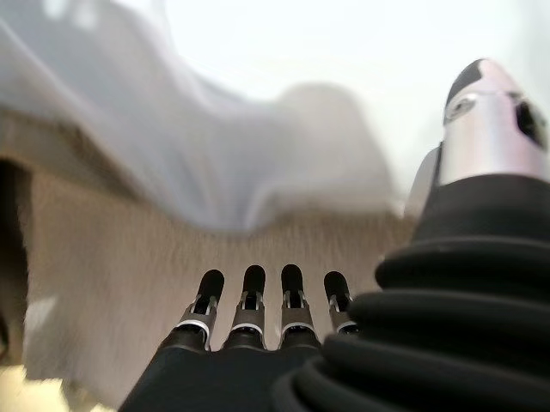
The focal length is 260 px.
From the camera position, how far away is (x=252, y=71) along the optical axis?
13.9 centimetres

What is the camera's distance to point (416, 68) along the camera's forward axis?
0.375ft

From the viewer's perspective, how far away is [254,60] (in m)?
0.139

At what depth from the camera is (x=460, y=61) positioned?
10.9cm

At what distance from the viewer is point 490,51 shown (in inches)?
4.10

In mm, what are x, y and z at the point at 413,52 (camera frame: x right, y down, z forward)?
(62, -67, 115)

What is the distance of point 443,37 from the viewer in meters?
0.111

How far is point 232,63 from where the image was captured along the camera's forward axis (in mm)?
142

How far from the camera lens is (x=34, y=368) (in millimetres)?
238

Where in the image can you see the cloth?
(259, 172)
